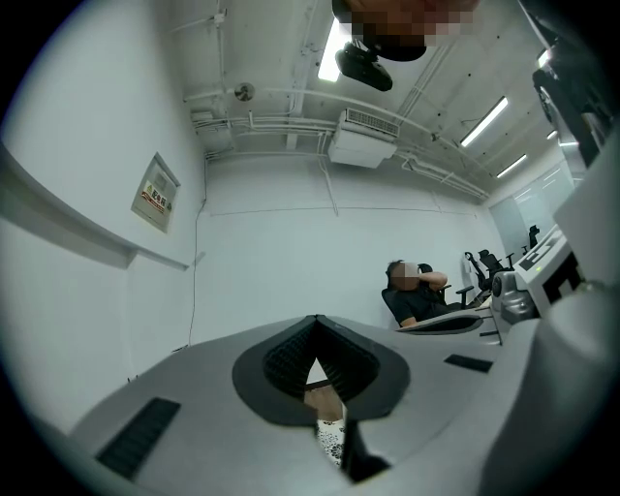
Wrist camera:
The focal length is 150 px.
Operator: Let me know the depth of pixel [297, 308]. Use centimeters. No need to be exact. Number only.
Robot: 141
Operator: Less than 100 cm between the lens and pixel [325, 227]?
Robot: nope
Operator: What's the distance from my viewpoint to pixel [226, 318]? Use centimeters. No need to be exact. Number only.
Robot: 124
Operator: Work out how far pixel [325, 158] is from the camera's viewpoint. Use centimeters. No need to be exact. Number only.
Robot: 203
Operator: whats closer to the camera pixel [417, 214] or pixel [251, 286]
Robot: pixel [251, 286]
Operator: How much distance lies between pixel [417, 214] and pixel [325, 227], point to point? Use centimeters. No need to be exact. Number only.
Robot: 171
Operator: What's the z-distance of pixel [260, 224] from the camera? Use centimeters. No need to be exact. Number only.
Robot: 158
